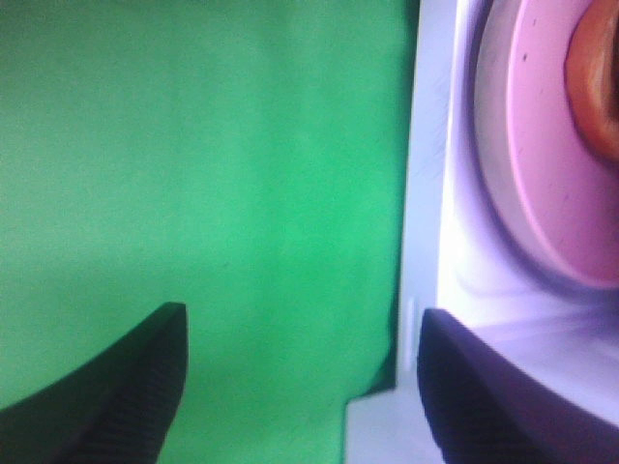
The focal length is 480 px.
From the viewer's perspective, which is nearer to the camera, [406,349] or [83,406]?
[83,406]

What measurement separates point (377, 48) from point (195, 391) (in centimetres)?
20.3

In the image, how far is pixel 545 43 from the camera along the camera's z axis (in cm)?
26.0

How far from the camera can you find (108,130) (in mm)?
206

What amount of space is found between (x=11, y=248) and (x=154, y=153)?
67 millimetres

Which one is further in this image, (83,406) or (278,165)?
(278,165)

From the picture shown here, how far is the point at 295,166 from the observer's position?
246 mm

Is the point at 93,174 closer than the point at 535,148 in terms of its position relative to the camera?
Yes

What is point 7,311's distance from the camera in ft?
0.623

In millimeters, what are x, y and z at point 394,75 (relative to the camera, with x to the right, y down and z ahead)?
(48, -80, 278)

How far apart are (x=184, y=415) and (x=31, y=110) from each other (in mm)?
148

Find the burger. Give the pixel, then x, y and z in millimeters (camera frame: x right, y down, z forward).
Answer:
(602, 86), at (154, -68, 258)

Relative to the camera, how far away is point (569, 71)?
26.9cm

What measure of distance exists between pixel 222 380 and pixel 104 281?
74 millimetres

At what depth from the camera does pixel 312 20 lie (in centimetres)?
25.1

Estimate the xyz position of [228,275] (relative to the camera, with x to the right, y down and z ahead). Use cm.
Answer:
(-3.9, 2.9, 23.2)

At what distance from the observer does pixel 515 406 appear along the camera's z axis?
7.7 cm

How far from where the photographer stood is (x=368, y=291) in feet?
0.900

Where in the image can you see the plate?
[542, 174]
